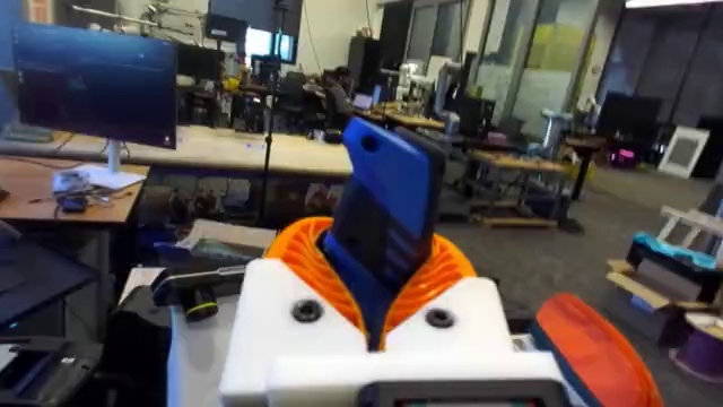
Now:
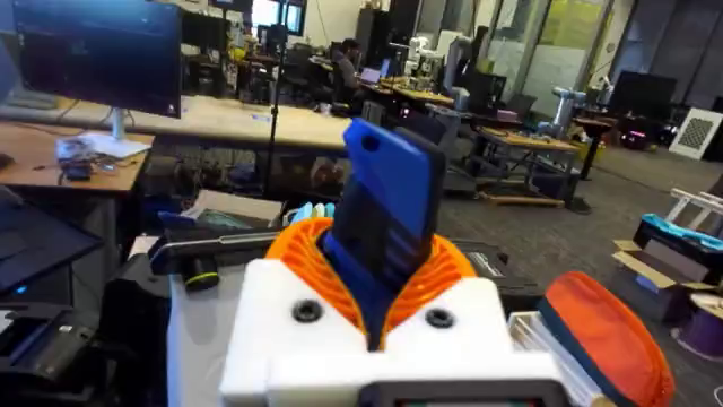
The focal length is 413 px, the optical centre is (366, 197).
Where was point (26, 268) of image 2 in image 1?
[22, 302]
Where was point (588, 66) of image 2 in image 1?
[573, 89]
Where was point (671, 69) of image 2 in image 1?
[655, 90]
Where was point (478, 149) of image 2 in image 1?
[470, 172]
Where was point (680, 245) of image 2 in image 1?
[673, 264]
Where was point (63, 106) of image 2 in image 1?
[60, 140]
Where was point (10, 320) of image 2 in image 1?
[15, 353]
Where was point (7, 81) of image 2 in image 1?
[4, 116]
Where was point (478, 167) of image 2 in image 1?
[471, 190]
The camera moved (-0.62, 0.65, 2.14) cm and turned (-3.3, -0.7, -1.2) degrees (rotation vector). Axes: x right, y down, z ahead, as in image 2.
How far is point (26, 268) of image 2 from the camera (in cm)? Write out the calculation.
In image 1: (22, 302)
Lens distortion: small
With the camera's turn undone = (22, 302) rotated by (3.3, 0.7, 1.2) degrees = (33, 269)
Shift in x = 33 - 26 = 7 px, too small to triangulate
Depth by eye ~ 61.6 cm
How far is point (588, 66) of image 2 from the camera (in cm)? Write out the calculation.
In image 1: (573, 89)
Lens distortion: small
With the camera's turn undone = (573, 89) rotated by (3.3, 0.7, 1.2) degrees = (585, 67)
Shift in x = 585 - 588 = -3 px, too small to triangulate
Depth by eye ~ 579.2 cm
